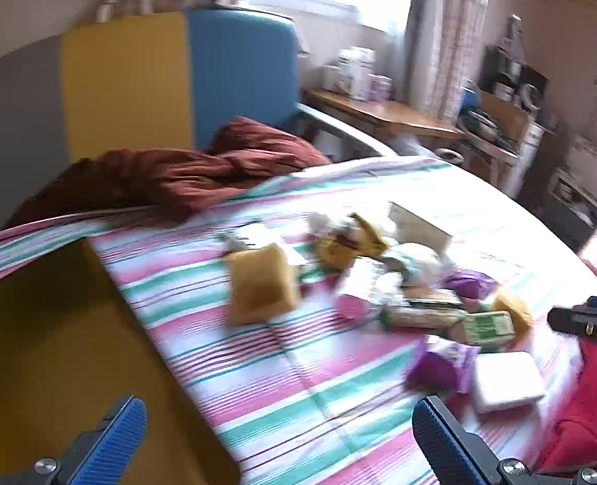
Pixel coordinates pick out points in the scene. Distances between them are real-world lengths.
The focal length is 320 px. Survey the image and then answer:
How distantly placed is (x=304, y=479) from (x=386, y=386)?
107 millimetres

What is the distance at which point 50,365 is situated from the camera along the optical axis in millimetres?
207

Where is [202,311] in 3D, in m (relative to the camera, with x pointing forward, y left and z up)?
(0.284, 0.089, -0.063)

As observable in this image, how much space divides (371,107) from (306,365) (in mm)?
1193

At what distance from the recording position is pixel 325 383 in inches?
9.46

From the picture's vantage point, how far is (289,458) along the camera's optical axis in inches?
7.24

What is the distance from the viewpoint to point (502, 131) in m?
1.738

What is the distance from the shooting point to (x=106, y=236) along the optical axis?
360mm

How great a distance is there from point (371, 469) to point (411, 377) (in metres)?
0.096

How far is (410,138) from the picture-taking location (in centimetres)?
117.4

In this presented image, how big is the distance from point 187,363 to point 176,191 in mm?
231

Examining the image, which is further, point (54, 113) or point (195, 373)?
point (54, 113)

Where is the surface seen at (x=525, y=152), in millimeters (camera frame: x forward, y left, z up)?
(1813, -1603, 723)

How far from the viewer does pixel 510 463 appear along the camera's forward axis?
0.057 metres

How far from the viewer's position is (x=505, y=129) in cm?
173.8

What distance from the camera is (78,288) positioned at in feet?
0.937

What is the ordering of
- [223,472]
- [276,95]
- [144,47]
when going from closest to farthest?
1. [223,472]
2. [144,47]
3. [276,95]

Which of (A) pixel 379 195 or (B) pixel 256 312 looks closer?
(B) pixel 256 312

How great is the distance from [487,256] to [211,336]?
43.3 cm

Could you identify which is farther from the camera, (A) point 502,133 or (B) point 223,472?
(A) point 502,133

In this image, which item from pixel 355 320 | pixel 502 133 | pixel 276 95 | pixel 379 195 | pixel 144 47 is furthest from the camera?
pixel 502 133

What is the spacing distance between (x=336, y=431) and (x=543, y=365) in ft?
0.924

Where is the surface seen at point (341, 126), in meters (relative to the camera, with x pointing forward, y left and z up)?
(0.947, -0.133, 0.361)
